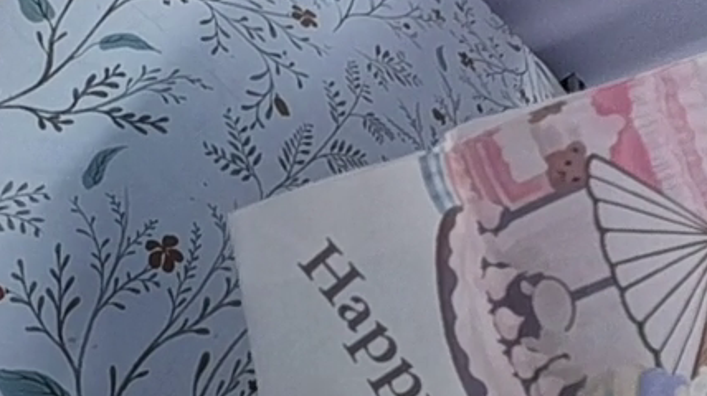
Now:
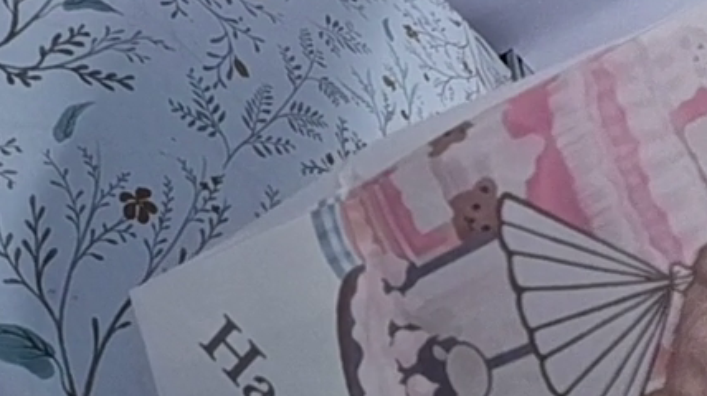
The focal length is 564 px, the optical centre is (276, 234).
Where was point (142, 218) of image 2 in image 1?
[167, 267]
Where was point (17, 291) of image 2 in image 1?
[38, 338]
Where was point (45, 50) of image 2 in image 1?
[78, 92]
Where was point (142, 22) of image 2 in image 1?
[181, 59]
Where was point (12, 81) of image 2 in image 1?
[43, 126]
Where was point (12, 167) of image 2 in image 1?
[39, 214]
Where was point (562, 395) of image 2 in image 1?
moved
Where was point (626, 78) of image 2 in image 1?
moved
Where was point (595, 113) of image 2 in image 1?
moved
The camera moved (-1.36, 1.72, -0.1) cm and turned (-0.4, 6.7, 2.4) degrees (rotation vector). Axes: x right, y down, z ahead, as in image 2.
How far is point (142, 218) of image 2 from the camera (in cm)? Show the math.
Same point in image 1: (167, 267)
Lens distortion: small
With the camera's turn undone = (167, 267) rotated by (0.4, -6.7, -2.4) degrees = (98, 270)
Disparity in y = 270 - 218 = 52 px
Pixels from centre = 270 - 234 = 36 px
Depth = (focal length · move down - pixels from centre · move ahead) / disparity = (564 · 1.72 - 36 · (-0.1)) / 52 = (970.08 - (-3.6)) / 52 = 973.68 / 52 = 18.7 cm
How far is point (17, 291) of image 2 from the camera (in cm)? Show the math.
Same point in image 1: (38, 338)
Lens distortion: too large to triangulate
Depth by eye ≈ 14.8 cm
